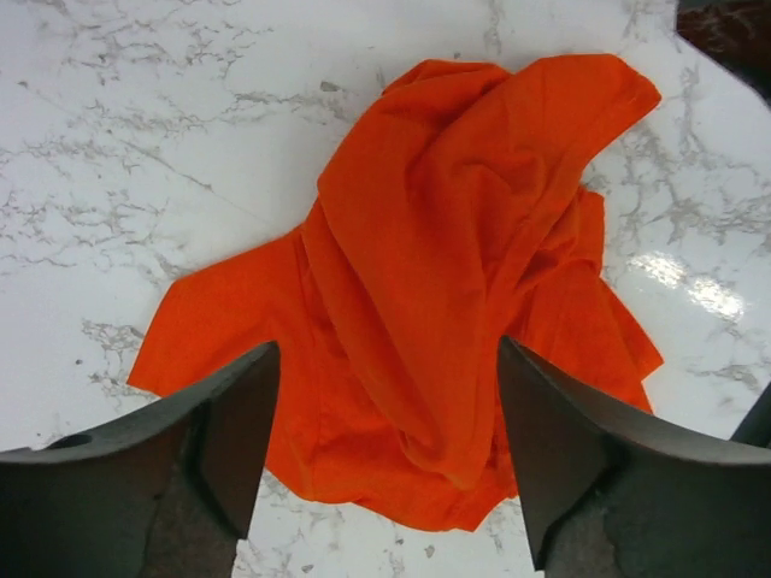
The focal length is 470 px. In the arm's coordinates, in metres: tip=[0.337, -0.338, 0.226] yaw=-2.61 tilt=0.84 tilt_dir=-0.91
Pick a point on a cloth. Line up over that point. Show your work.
Cloth: at (451, 234)
Going straight down, the gripper lands at: (426, 307)
Offset right in the image: about 0.016 m
Offset up in the image: about 0.047 m
Image right, in the arm's axes = (cos(yaw), sin(yaw)) = (cos(-2.61), sin(-2.61)) = (-0.862, -0.507)
Image up, in the arm's axes = (-sin(yaw), cos(yaw)) = (0.507, -0.862)
Move = offset right * image right + offset up * image up = 0.016 * (-0.862, -0.507) + 0.047 * (0.507, -0.862) = (0.010, -0.049) m
New position = tip + move = (0.337, -0.338) + (0.010, -0.049) = (0.347, -0.387) m
Distance to move = sqrt(0.010^2 + (-0.049)^2) = 0.050 m
Lined up before moving (within 0.02 m)? 0.050 >= 0.02, so no
